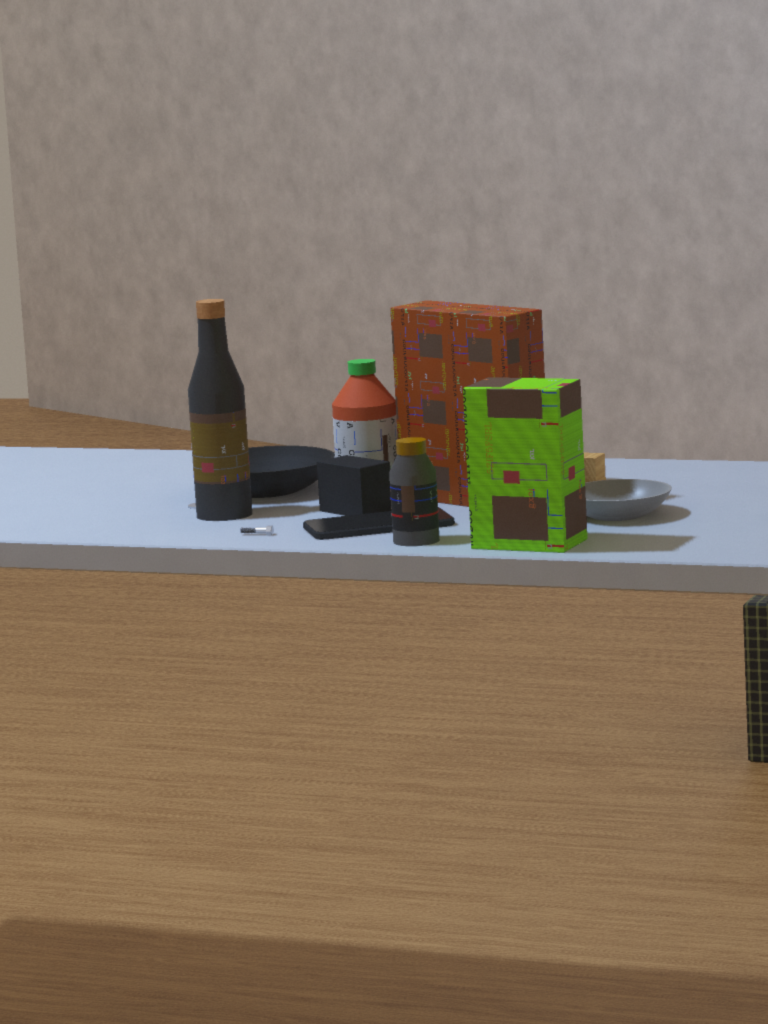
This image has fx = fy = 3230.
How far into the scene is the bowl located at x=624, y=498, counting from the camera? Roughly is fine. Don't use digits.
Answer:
Eleven feet
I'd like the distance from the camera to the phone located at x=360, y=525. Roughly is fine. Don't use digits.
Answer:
Eleven feet
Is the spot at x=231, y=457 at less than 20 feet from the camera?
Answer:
Yes
